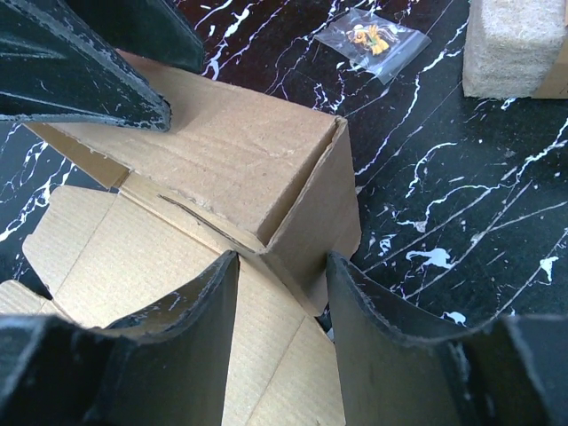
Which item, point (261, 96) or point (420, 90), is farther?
point (420, 90)

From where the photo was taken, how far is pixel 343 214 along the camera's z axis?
0.14 metres

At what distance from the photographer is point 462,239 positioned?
173 millimetres

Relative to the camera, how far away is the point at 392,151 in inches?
7.87

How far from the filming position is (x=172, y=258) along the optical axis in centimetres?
22.6

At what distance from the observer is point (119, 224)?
25.0 centimetres

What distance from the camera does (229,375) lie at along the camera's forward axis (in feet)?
0.62

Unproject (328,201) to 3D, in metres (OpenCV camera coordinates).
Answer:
(0.015, -0.005, 0.126)

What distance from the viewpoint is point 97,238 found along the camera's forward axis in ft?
0.83

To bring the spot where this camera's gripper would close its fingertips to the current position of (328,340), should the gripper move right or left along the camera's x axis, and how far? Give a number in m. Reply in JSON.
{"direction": "right", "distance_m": 0.023}

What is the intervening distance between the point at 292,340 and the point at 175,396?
12.6 centimetres

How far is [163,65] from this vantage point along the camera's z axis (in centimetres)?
15.1

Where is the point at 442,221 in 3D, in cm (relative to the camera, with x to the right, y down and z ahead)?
(8.0, 0.2, 17.9)

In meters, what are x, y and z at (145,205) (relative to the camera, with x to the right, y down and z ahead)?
(-0.101, -0.008, 0.249)

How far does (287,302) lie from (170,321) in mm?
120

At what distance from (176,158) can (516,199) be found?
16.1 centimetres

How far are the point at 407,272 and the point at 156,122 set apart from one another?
136mm

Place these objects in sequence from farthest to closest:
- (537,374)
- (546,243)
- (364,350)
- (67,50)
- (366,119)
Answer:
(366,119) → (546,243) → (67,50) → (364,350) → (537,374)

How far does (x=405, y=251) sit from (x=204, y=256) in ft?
0.39

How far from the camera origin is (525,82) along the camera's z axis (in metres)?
0.17

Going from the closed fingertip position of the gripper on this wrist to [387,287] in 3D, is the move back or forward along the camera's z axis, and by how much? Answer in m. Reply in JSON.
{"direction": "forward", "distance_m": 0.029}

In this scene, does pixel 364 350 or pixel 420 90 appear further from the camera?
pixel 420 90

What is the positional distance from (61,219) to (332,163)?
0.818 feet

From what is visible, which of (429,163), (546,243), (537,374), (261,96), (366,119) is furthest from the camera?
(366,119)

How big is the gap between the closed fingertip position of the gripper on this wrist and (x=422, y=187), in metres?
0.09

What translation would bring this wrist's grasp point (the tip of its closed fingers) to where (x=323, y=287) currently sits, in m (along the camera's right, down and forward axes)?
(0.018, 0.013, 0.011)

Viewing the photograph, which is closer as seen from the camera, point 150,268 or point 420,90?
point 420,90
